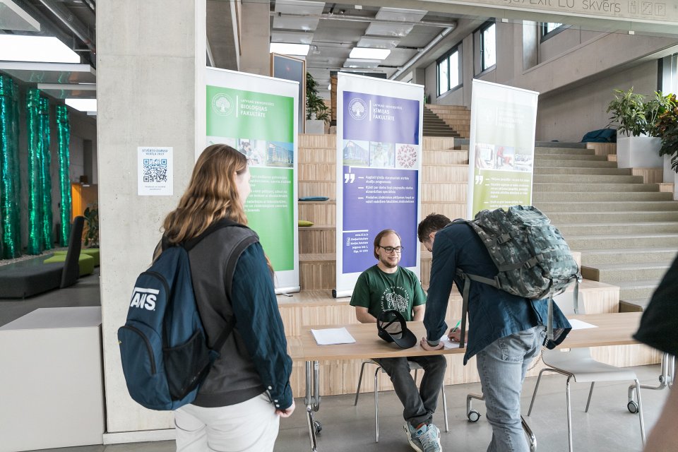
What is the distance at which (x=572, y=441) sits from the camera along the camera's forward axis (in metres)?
2.85

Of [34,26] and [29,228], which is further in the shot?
[29,228]

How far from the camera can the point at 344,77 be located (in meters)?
3.74

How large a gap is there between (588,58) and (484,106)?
6405 millimetres

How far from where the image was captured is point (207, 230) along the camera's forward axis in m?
1.38

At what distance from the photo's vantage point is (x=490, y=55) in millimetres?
13086

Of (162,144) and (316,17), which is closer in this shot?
(162,144)

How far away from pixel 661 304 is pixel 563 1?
5.11 m

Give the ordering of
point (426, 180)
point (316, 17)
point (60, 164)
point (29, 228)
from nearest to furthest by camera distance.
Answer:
point (426, 180) < point (29, 228) < point (60, 164) < point (316, 17)

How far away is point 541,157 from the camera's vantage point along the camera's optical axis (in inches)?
322

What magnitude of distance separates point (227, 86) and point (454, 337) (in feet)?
7.84

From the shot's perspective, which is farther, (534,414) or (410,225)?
(410,225)

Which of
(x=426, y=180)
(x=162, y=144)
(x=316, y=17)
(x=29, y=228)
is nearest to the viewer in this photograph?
(x=162, y=144)

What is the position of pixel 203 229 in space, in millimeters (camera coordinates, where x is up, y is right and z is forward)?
(-11, -388, 1377)

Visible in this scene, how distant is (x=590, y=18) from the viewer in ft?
15.7

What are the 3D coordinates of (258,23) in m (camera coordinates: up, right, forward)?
(3.72, -1.47, 8.82)

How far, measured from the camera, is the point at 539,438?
9.78ft

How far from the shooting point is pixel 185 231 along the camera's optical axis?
4.51ft

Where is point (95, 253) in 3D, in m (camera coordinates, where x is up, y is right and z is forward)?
(-0.49, -4.42, 8.71)

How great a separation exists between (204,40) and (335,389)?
2.65 metres

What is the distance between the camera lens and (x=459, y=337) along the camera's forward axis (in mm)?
2492

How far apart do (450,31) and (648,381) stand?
38.2 feet

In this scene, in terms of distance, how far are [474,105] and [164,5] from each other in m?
2.61
